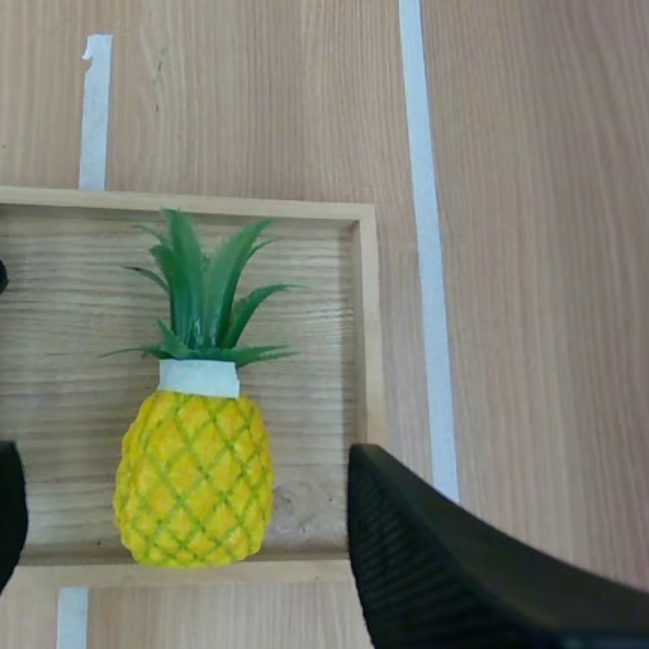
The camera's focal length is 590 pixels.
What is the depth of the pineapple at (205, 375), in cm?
20.7
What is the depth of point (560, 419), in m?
0.281
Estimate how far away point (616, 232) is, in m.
0.304
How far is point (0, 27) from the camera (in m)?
0.286
